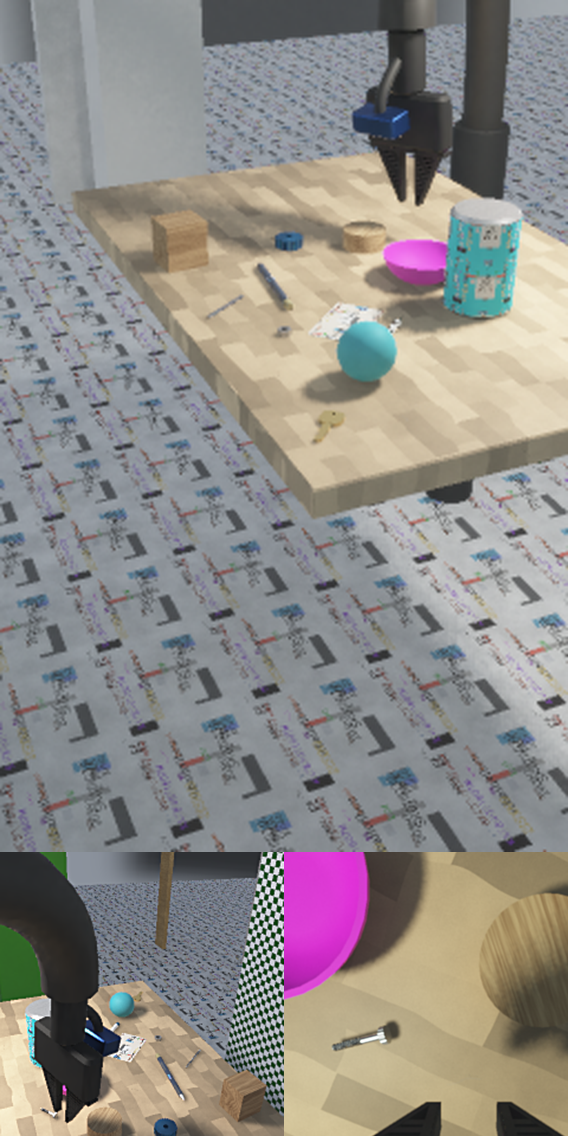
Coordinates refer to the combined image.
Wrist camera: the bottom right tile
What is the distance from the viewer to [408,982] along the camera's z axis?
0.488 feet

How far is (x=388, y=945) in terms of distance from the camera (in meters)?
0.149

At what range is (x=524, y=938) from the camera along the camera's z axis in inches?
4.42

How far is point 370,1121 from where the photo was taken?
0.531 feet

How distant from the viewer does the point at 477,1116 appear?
148 millimetres

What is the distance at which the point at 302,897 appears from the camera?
0.496 ft

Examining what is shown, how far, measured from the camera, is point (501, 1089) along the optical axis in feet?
0.472

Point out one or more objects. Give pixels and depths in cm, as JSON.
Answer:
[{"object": "cylinder", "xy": [544, 960], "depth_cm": 11.1}, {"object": "bolt", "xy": [355, 1042], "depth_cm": 15.1}]
